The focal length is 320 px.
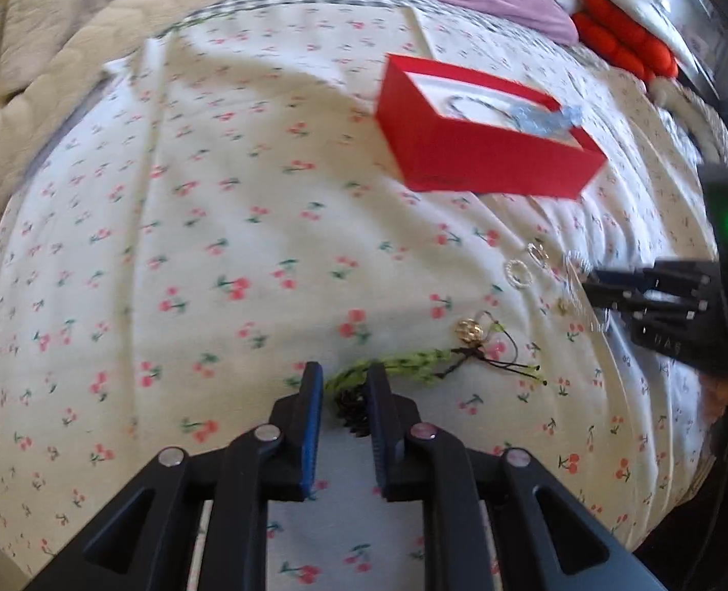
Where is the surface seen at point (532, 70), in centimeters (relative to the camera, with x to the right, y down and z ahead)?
(25.8, -33.0, 32.7)

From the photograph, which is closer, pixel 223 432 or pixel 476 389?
pixel 223 432

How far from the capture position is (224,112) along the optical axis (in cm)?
20.6

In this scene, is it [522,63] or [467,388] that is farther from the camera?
[522,63]

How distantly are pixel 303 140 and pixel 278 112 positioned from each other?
0.137 feet

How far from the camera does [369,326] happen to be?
0.154 metres

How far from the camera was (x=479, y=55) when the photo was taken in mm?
303

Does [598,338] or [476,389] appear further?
[598,338]

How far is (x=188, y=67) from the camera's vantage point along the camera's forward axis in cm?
22.4

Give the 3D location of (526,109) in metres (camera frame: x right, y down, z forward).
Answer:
(0.143, -0.159, 0.211)

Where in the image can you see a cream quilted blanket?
(24, 75)

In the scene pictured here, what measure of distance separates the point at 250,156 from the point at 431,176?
12.0cm

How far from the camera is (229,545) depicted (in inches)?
1.53

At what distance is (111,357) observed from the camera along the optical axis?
135 mm

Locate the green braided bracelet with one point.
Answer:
(407, 368)

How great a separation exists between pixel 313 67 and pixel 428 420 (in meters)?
0.283

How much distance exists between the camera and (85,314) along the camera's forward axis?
0.463ft

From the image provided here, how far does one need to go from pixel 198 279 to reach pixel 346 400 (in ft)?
0.332

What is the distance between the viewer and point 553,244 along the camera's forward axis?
0.656 ft
